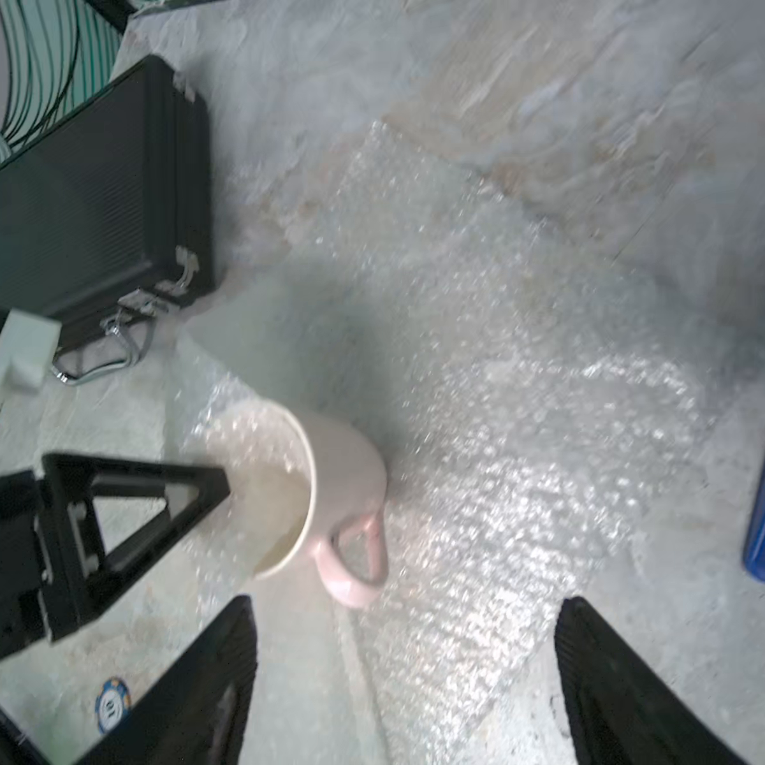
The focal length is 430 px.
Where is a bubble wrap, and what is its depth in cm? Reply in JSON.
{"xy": [531, 380], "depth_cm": 26.9}
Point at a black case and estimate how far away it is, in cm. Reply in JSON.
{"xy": [89, 221], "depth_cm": 38.3}
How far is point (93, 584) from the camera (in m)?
0.177
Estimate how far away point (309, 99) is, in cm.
39.5
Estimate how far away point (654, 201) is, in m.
0.260
